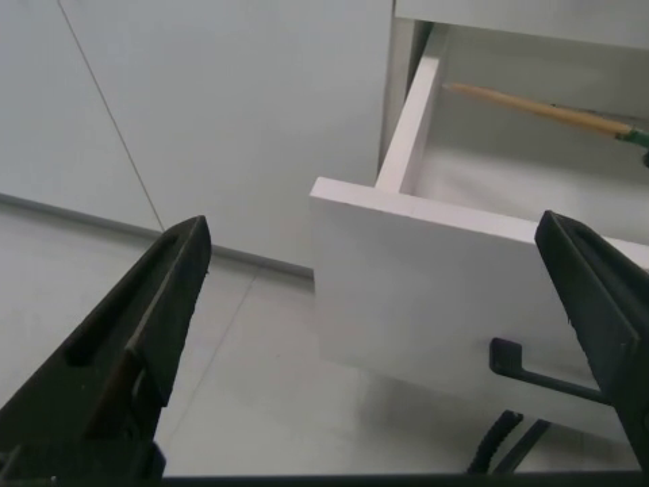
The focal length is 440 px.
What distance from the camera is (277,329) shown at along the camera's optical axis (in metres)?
0.76

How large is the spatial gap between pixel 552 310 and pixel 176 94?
1.569ft

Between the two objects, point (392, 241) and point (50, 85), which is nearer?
point (392, 241)

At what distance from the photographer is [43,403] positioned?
0.07 m

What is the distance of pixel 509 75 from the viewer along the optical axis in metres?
0.58

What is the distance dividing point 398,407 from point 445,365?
0.37 metres

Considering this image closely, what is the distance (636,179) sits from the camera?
50.3 cm

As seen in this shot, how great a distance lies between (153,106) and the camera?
1.856ft

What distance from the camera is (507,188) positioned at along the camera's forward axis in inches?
19.45

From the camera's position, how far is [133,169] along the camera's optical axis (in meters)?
0.67

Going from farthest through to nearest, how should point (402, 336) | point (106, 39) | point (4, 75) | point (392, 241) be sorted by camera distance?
1. point (4, 75)
2. point (106, 39)
3. point (402, 336)
4. point (392, 241)

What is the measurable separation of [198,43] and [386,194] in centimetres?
33.9

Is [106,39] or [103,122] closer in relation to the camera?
[106,39]

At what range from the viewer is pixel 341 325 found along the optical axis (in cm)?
34.3

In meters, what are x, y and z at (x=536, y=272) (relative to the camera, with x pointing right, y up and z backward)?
(0.118, -0.016, -0.241)

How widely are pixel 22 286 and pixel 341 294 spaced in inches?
30.58

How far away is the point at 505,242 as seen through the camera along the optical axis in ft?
0.77

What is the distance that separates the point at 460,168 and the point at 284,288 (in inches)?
16.15

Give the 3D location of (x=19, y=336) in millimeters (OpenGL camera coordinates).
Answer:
(-527, -160, -770)

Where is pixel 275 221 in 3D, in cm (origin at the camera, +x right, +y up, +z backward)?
(-7.5, 3.3, -66.1)

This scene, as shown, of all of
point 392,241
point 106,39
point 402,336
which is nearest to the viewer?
point 392,241

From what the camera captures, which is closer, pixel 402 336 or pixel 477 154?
pixel 402 336

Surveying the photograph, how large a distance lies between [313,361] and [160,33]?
51.3 cm
